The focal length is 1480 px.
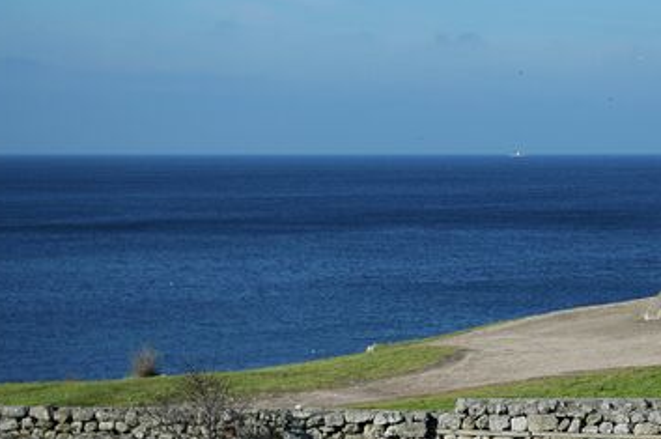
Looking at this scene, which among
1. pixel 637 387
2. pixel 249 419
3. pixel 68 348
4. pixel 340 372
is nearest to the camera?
pixel 249 419

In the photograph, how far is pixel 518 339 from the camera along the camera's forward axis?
2892 centimetres

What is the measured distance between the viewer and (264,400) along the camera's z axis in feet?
80.0

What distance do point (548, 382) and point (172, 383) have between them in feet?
22.7

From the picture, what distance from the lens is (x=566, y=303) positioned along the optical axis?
69.4m

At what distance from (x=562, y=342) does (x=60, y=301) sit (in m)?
54.9

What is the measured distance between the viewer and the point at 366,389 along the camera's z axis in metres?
24.8

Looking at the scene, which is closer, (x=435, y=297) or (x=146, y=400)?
(x=146, y=400)

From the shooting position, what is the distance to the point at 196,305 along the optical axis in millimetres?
76869

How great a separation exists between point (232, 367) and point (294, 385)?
29.3 metres

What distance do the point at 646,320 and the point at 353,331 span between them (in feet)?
113

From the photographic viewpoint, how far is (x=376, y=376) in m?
26.1

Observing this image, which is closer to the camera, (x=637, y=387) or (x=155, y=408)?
(x=155, y=408)

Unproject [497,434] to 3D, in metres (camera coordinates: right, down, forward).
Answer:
(1.97, 2.54, 17.41)

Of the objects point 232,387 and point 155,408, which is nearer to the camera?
point 155,408

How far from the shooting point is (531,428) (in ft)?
57.6

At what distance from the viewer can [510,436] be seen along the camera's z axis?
17399 millimetres

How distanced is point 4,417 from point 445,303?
5407cm

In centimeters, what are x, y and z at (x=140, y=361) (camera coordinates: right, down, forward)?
(-404, 305, 3218)

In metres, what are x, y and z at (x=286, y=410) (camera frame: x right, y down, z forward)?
(-0.52, 2.28, 17.81)

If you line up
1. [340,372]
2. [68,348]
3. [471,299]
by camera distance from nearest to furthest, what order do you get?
[340,372]
[68,348]
[471,299]

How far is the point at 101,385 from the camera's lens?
2704cm

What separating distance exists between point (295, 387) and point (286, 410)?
308 inches
